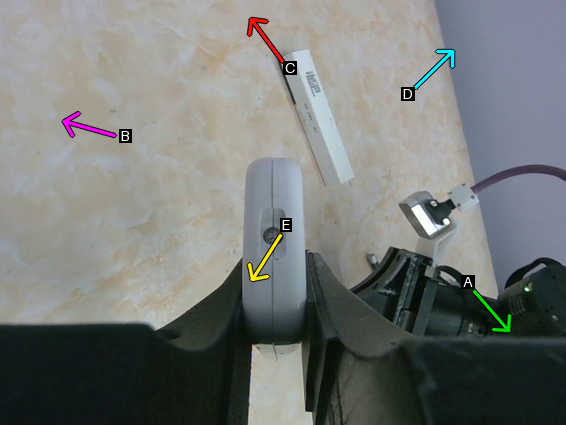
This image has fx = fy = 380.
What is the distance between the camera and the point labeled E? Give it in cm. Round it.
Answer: 10 centimeters
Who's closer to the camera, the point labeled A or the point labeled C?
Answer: the point labeled A
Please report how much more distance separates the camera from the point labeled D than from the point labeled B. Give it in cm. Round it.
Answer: 49 centimeters
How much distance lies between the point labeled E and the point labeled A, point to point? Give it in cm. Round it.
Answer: 29 centimeters
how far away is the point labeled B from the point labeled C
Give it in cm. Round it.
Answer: 23 centimeters
